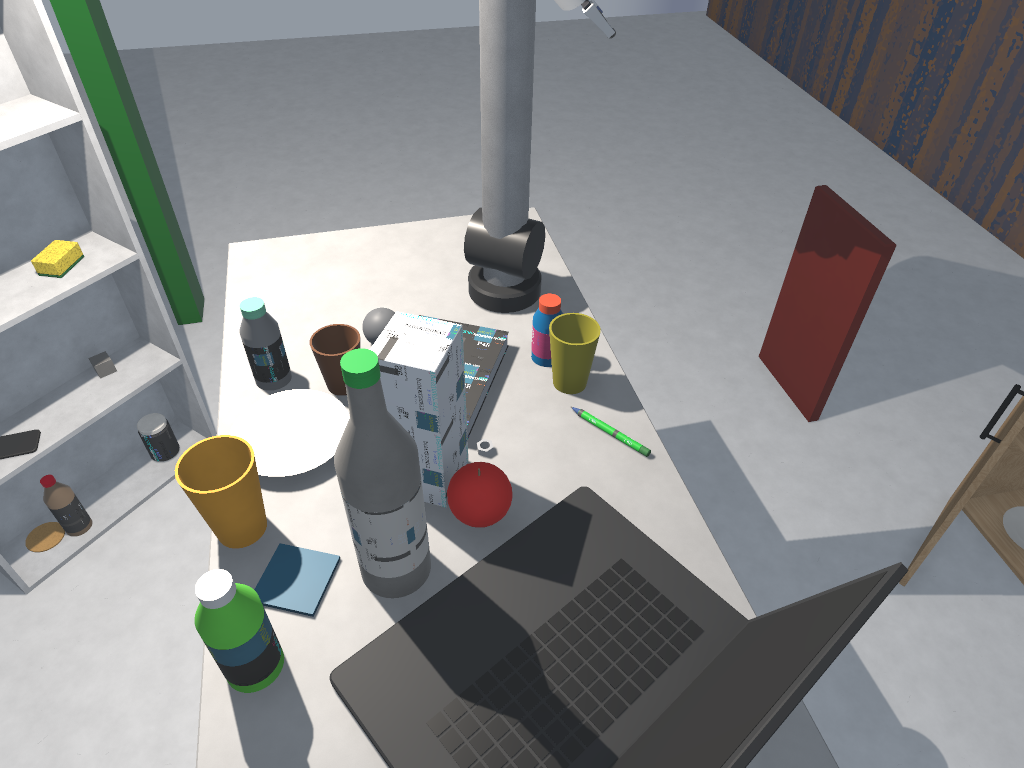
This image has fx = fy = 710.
Please report the distance between the lens and the plate seen at (x=292, y=430). -> 915 mm.
So how far away from us is the pen seen at (x=612, y=432) in this picture? -> 914 mm.
What's the range from the camera to the spot at pixel (x=732, y=130)? -> 3648 mm.
Tell me how far into the scene the bottle seen at (x=237, y=632) sits, measured from the camera. -> 608 mm.
Is the spot at pixel (x=565, y=490) nearer than 1800 mm to the camera or not? Yes or no? -> Yes.
